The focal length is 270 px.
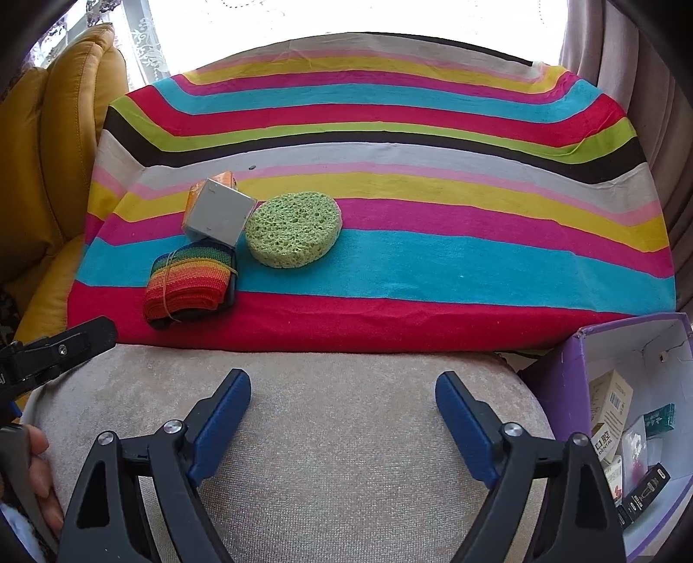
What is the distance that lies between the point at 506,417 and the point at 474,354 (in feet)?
0.192

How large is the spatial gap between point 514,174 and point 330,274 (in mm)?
269

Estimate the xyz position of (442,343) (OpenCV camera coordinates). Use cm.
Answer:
(6.3, 2.8, 15.7)

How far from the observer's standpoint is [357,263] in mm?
193

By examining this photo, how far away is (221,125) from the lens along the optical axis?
37.2 centimetres

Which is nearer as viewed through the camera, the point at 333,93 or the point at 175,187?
the point at 175,187

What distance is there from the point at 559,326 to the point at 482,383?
0.293ft

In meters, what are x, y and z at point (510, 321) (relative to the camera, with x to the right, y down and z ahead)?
(0.115, 0.015, 0.156)

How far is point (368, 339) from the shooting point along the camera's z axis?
0.160 metres

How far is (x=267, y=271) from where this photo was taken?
197mm

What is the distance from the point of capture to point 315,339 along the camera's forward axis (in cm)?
16.2

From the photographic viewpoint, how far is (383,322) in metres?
0.164

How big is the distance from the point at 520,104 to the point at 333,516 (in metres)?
0.634

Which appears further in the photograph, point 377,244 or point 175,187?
point 175,187

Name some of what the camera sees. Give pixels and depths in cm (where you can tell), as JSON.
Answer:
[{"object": "purple box", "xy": [576, 373]}, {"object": "cushion", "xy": [347, 455], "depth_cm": 9.6}]

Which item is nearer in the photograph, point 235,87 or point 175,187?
point 175,187

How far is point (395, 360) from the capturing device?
153 mm

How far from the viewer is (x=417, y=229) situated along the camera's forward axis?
0.207 meters
